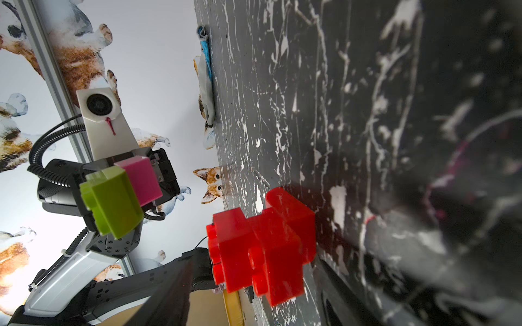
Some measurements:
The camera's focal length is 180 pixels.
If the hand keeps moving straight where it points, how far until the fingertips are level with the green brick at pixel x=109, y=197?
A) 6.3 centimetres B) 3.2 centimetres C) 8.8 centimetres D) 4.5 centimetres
B
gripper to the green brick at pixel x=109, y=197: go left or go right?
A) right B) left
B
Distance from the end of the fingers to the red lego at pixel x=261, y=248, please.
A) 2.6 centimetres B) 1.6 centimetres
B
